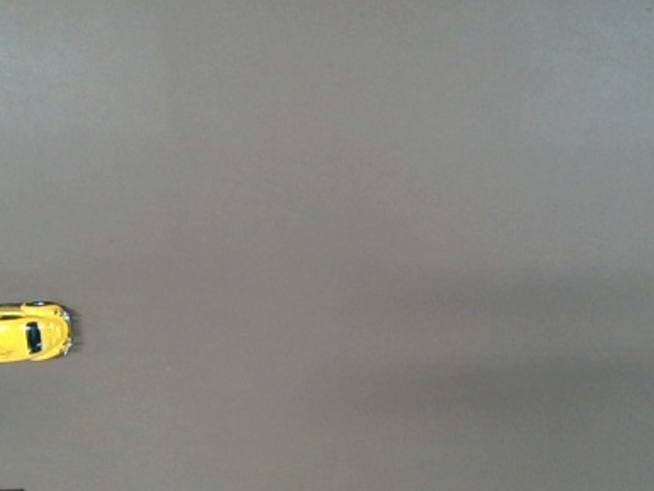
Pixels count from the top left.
Q: What distance is the point at column 421, row 395 from the camera at? A rough figure will do. Don't use digits.
A: Fifty-five centimetres
Q: From where this photo was taken, how far away is the point at column 346, row 463? A rough figure will do. Don't use digits.
A: Fifty-six centimetres
Q: Estimate the camera's range to the point at column 226, row 229. A rough figure will do. Don't use digits.
A: Fifty-two centimetres
Q: Roughly how far is the point at column 421, row 395 from the point at column 346, row 463 in the actual scene? A rough figure will do. Don't use digits.
A: Nine centimetres
